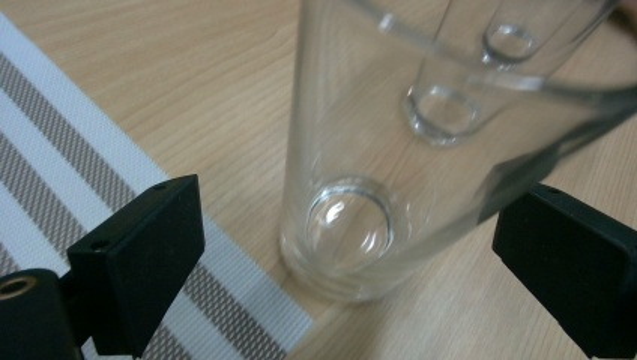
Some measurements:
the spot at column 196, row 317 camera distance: 12 cm
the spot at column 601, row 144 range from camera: 20 cm
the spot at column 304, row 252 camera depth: 13 cm
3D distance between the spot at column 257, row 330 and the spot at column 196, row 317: 2 cm
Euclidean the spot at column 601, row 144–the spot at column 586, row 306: 19 cm
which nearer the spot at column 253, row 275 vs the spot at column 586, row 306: The spot at column 586, row 306
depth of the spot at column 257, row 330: 12 cm
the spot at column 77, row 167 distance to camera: 14 cm
